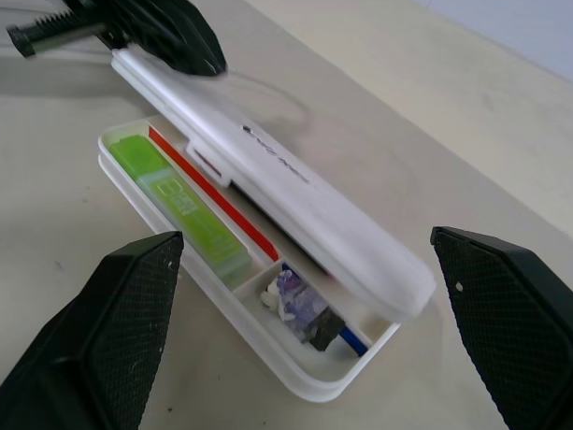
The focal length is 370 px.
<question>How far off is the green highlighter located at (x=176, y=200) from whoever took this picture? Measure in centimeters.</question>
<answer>19.2 cm</answer>
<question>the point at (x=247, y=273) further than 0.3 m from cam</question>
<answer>no</answer>
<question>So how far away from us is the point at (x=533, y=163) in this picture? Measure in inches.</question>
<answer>13.7 in</answer>
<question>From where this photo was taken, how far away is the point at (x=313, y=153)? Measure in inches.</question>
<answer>10.8 in</answer>
